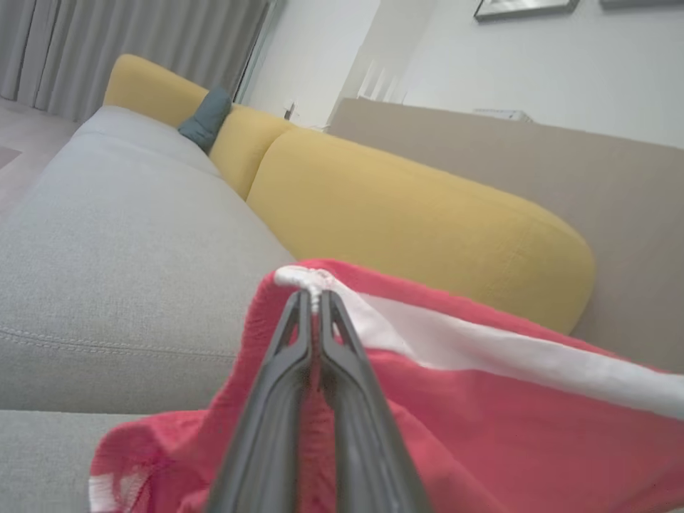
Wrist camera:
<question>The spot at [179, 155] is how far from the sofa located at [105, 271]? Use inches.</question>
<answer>Around 42.7 in.</answer>
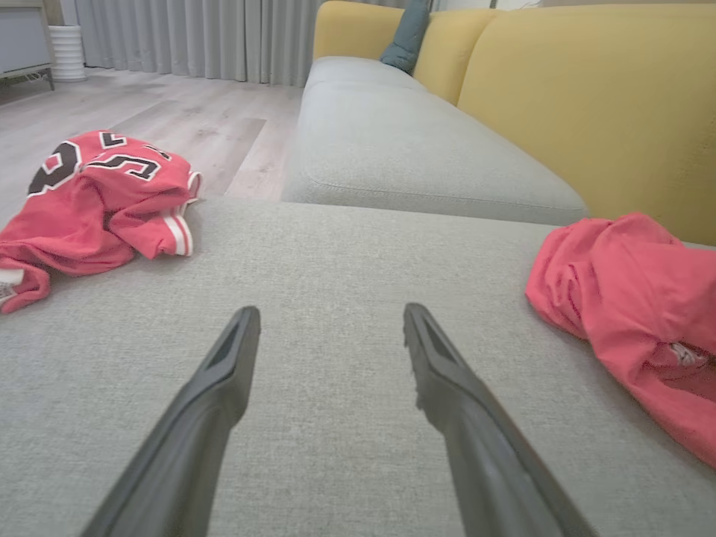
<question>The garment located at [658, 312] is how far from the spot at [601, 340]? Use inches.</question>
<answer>Around 1.3 in.</answer>
